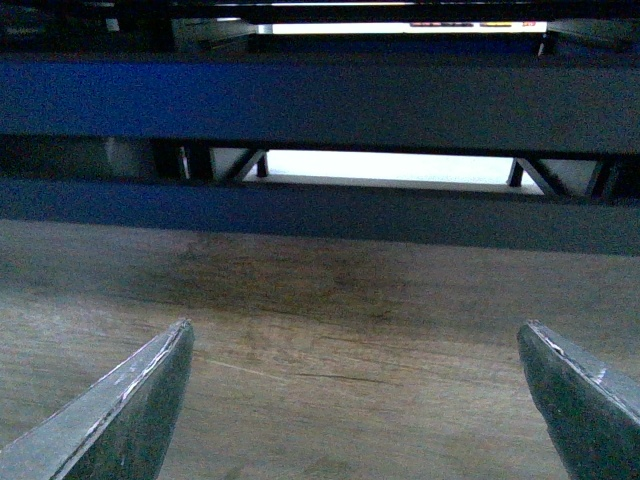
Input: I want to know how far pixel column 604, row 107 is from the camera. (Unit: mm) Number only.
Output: 151
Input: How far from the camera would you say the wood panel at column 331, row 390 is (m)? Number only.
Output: 0.238
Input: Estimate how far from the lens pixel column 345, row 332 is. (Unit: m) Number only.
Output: 0.238
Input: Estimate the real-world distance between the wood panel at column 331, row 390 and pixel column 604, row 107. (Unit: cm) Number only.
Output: 19.4
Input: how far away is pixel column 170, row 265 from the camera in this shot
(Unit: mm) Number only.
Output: 258
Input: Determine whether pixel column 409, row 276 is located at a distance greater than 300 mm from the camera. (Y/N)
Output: N
